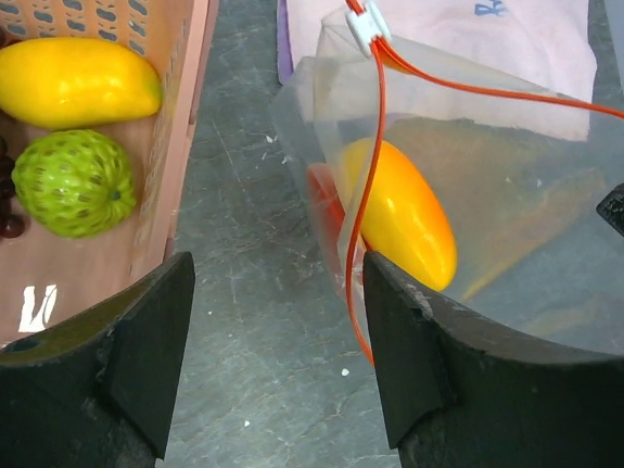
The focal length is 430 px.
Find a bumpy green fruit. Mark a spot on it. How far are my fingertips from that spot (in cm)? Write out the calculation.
Where the fingertips would meet: at (276, 261), depth ≈ 14.9 cm
Bumpy green fruit: at (73, 175), depth ≈ 26.0 cm
Ahead = object depth - fingertip depth = 26.0 - 14.9 = 11.1 cm
Right of the fingertips ≈ -12.8 cm
Down from the fingertips ≈ -3.9 cm
Straight-line distance = √(ahead² + right² + down²) = √(11.1² + (-12.8)² + (-3.9)²) = 17.4 cm
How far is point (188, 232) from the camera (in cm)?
35.8
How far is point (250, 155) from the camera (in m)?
0.386
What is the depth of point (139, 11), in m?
0.279
